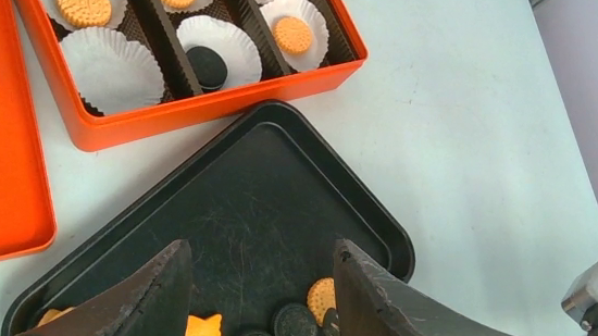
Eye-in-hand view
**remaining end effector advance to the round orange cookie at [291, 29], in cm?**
40.6

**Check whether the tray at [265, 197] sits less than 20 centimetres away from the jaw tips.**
no

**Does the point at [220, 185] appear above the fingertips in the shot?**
yes

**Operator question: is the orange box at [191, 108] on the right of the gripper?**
no

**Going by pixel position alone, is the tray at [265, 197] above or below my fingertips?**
above

